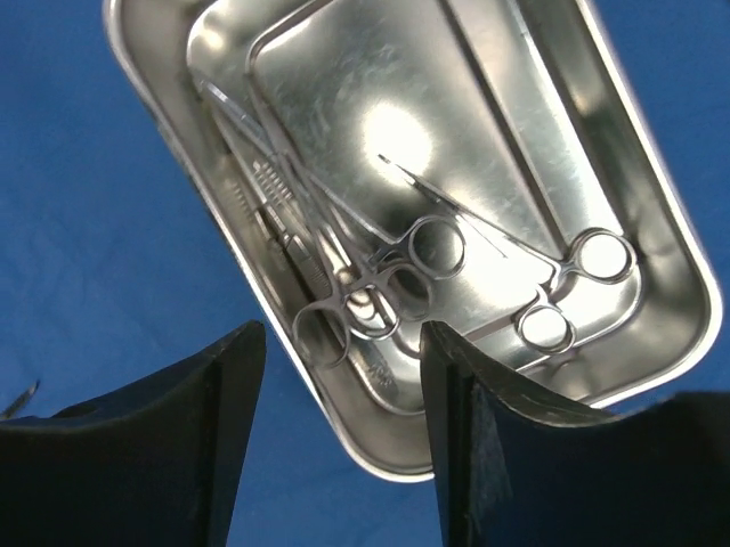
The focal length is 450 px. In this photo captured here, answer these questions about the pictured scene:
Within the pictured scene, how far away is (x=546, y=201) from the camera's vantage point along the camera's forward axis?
205 millimetres

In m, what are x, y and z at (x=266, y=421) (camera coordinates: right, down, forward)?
(-0.054, 0.078, 0.243)

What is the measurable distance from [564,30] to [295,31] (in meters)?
0.117

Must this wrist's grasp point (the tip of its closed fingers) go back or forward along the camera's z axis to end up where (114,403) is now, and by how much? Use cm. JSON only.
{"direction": "back", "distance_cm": 7.1}

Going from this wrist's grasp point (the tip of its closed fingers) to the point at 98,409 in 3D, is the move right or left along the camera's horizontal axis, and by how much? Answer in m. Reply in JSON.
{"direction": "left", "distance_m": 0.036}

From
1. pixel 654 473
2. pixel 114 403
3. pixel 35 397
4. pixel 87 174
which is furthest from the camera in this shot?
pixel 35 397

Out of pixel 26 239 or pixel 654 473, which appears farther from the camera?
pixel 26 239

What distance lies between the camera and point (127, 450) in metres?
0.061

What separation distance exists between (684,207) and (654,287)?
38 millimetres

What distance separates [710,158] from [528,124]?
0.078 metres

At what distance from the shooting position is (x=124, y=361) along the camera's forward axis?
247mm

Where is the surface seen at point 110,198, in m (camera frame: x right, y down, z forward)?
(-0.132, -0.041, 0.229)

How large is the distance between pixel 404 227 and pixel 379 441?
10.2cm

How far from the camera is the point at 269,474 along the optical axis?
0.818 ft

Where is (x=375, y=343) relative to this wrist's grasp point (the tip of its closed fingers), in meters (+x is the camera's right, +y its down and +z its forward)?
(0.013, 0.017, 0.079)

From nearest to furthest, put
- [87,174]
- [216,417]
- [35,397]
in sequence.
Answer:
1. [216,417]
2. [87,174]
3. [35,397]

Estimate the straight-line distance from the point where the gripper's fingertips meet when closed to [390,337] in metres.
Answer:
0.081

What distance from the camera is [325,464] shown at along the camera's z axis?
0.799ft

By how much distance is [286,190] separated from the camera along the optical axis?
0.218 meters

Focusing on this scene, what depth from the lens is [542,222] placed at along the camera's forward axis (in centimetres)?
20.7

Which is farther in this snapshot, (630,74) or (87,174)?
(87,174)

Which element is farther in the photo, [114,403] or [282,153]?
[282,153]

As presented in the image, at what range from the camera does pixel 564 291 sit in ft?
0.695

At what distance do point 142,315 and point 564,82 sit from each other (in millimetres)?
237

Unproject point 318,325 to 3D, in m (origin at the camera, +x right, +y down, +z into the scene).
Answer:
(-0.024, 0.024, 0.225)

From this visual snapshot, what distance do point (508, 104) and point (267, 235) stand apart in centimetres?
12.8

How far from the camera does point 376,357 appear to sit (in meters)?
0.229
